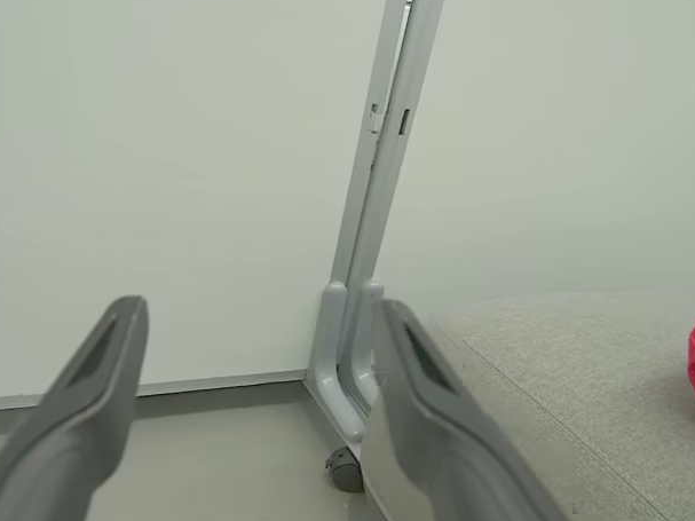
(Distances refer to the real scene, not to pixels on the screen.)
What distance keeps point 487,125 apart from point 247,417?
0.569 meters

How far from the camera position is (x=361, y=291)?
0.879 m

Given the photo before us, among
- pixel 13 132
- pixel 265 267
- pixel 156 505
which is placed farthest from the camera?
pixel 265 267

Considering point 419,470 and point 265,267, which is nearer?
point 419,470

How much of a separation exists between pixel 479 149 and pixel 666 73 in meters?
0.352

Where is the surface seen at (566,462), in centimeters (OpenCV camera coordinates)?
(16.4, 15.3, 45.2)

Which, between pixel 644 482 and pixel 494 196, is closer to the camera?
pixel 644 482

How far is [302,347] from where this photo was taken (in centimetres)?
88.2

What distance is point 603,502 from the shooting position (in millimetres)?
421

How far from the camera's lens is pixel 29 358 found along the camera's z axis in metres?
0.670

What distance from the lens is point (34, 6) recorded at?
52.9 centimetres

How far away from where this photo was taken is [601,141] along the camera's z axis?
38.82 inches

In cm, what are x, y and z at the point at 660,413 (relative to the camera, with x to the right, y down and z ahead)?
(23.9, 12.0, 47.3)

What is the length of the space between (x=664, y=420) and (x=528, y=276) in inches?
23.32

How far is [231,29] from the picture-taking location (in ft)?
2.091

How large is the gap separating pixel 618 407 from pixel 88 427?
1.596ft

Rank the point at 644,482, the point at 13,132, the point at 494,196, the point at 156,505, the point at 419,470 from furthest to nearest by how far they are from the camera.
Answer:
1. the point at 494,196
2. the point at 156,505
3. the point at 13,132
4. the point at 644,482
5. the point at 419,470

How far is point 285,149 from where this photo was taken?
732 millimetres

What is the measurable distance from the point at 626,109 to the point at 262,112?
2.004 feet

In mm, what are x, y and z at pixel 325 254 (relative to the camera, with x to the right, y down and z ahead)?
(-31, -8, 830)

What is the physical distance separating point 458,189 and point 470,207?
0.141ft

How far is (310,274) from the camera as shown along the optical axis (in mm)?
831

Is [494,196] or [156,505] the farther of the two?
[494,196]
